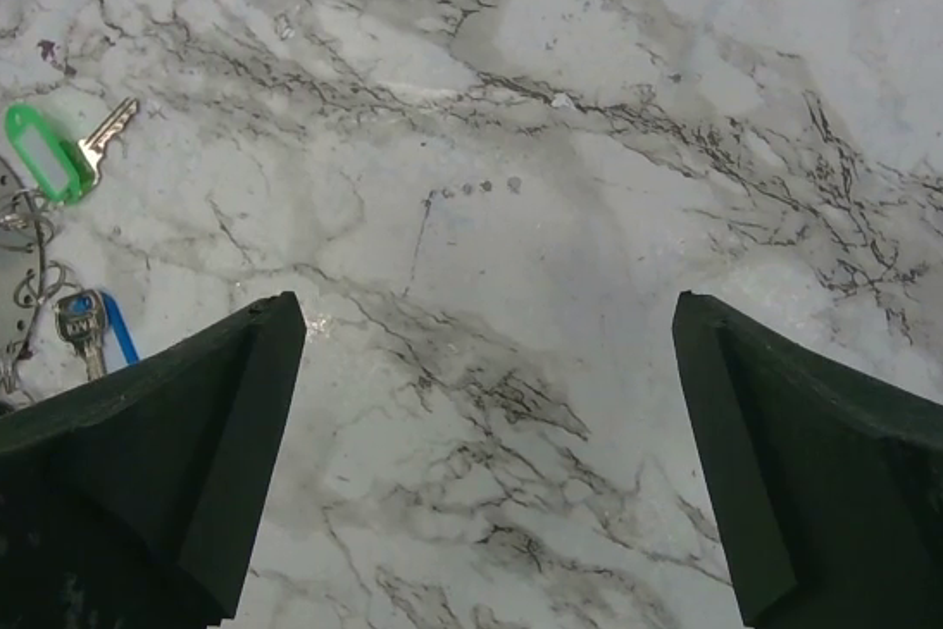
In standard image coordinates, where y grows downward, which of the blue-headed key at pixel (92,330) or the green-headed key at pixel (49,154) has the smaller y value?
Answer:
the green-headed key
Placing a thin print of this photo face down on a lightbox and looking down through the paper, which side would the blue-headed key at pixel (92,330) appear on: left or right?
Answer:
right
Which is nearer to bumping into the bottom border of the picture: the blue-headed key at pixel (92,330) or the green-headed key at pixel (49,154)?
Answer:
the blue-headed key
Which way, right or left, would I slide the gripper in a photo edit to move it away from the green-headed key at pixel (49,154)?
Answer:
right
Of the two sideways gaps around the green-headed key at pixel (49,154), is the gap to the left border the larger one?
Answer:
no
